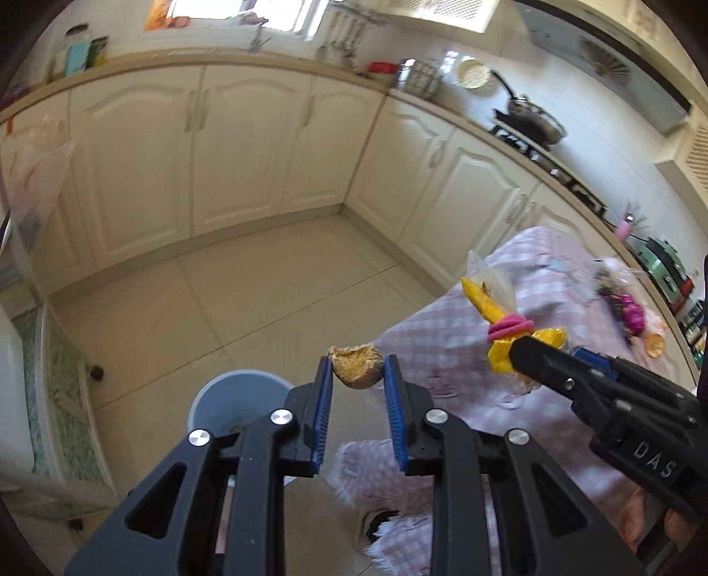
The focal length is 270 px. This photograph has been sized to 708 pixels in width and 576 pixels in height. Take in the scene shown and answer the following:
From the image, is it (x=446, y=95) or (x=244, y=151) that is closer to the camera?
(x=244, y=151)

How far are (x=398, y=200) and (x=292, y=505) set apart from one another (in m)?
1.285

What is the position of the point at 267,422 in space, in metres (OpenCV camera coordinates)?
(-0.028, 0.040, 0.076)

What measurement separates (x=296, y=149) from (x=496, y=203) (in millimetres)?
843

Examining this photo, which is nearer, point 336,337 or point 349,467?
point 349,467

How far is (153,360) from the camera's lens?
652mm

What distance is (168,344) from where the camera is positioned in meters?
0.710

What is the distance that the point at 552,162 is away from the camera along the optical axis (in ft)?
2.717

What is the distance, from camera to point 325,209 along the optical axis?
4.718ft

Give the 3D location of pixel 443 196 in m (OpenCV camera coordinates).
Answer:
(0.379, -0.430, 1.089)

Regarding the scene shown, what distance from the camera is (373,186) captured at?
4.342 feet

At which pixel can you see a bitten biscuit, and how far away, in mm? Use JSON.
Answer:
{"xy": [356, 365], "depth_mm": 121}

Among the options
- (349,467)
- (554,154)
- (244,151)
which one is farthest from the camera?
(554,154)

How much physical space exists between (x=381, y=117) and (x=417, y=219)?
54.7 centimetres

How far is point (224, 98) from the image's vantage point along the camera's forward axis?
24.36 inches

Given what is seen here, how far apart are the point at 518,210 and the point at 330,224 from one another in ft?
3.139

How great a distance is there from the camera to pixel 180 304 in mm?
818

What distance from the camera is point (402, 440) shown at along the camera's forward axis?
74 millimetres
